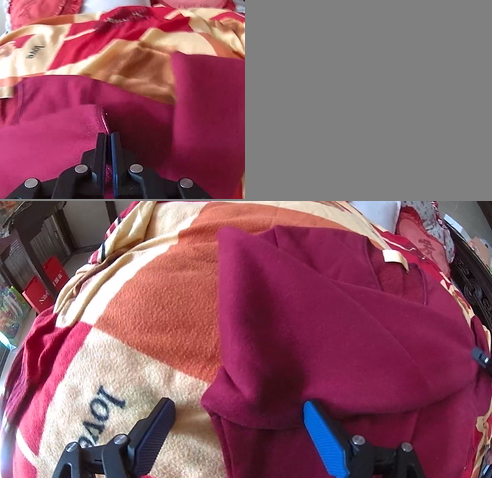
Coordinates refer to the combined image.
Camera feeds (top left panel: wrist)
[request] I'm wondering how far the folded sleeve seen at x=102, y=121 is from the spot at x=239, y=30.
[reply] About 39.7 cm.
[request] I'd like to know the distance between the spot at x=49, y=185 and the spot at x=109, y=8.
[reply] That's roughly 60.3 cm.
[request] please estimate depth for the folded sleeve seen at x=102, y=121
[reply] It's 13.8 cm away.
